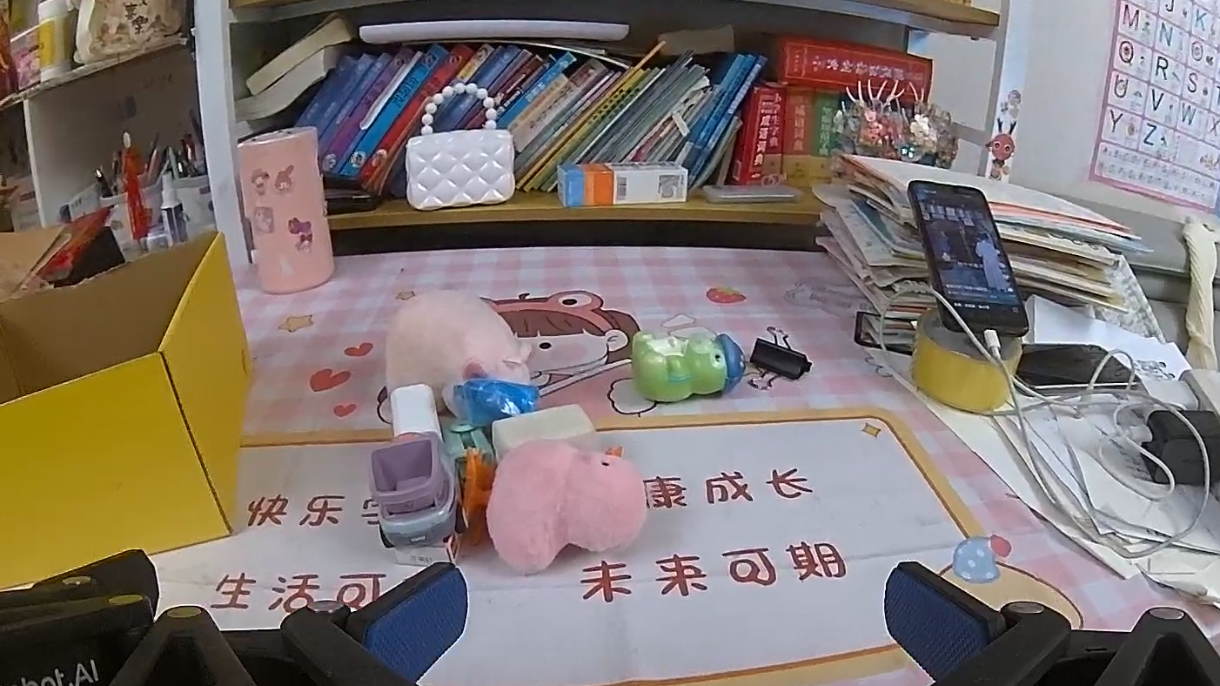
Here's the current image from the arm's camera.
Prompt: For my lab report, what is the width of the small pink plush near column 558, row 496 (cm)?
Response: Close to 5.2 centimeters.

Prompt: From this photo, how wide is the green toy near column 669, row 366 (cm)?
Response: 4.1 centimeters or so.

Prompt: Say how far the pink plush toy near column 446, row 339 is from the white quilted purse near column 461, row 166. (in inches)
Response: They're about 15.1 inches apart.

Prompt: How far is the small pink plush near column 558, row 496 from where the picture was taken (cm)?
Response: Approximately 29.8 centimeters.

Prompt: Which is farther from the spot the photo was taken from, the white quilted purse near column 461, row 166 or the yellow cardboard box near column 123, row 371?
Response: The white quilted purse.

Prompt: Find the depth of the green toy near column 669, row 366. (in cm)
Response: I'd say 42.9 centimeters.

